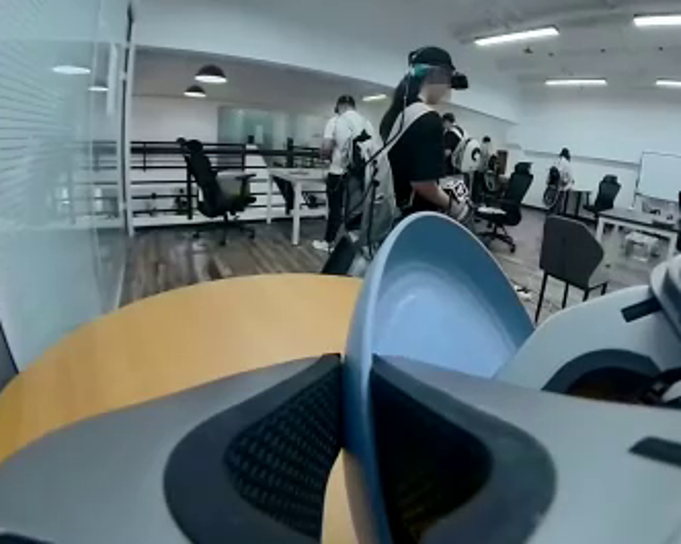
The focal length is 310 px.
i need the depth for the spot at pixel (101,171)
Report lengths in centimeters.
146.3 cm.
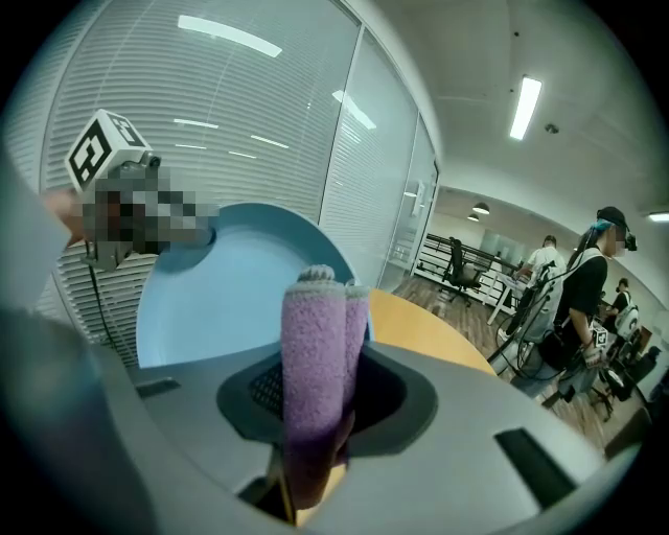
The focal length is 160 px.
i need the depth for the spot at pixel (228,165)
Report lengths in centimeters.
41.3 cm.
